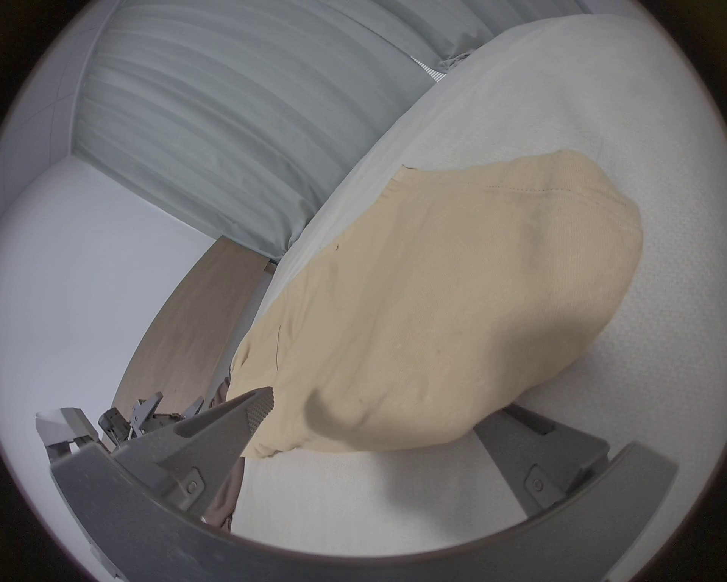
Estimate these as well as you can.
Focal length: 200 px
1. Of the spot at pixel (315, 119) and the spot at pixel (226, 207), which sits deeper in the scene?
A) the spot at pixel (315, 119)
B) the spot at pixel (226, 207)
B) the spot at pixel (226, 207)
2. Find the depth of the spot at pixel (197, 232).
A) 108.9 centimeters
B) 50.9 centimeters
A) 108.9 centimeters
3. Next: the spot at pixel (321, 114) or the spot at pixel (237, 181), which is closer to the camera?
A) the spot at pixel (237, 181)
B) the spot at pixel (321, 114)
B) the spot at pixel (321, 114)
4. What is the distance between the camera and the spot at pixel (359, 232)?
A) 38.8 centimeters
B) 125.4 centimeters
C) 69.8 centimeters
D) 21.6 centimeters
D) 21.6 centimeters
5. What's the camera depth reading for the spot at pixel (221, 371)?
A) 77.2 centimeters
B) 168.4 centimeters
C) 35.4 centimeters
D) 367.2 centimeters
A) 77.2 centimeters
